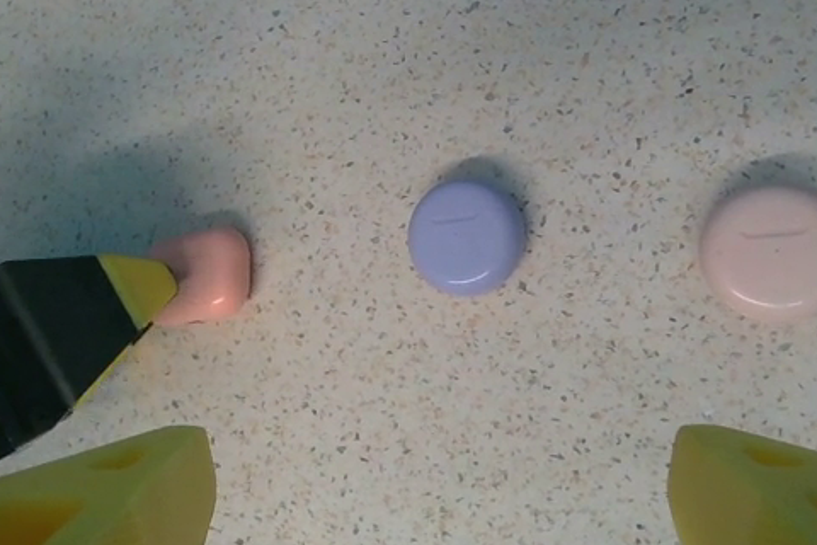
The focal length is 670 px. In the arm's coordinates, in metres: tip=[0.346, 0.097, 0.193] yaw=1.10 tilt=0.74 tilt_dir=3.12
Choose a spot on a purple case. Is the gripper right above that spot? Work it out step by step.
Purple case: at (465, 237)
Going straight down, the gripper lands at: (611, 383)
Error right in the image: about -0.051 m
Error up in the image: about 0.058 m
Image right, in the arm's axes = (cos(yaw), sin(yaw)) = (cos(1.10), sin(1.10)) = (0.454, 0.891)
Image up, in the arm's axes = (-sin(yaw), cos(yaw)) = (-0.891, 0.454)
Move = error right * image right + error up * image up = -0.051 * (0.454, 0.891) + 0.058 * (-0.891, 0.454) = (-0.075, -0.019) m
Goal = tip + move = (0.346, 0.097) + (-0.075, -0.019) = (0.271, 0.078) m
Length of the move = sqrt((-0.075)^2 + (-0.019)^2) = 0.077 m
Lined up (within 0.02 m)? 0.077 >= 0.02, so no
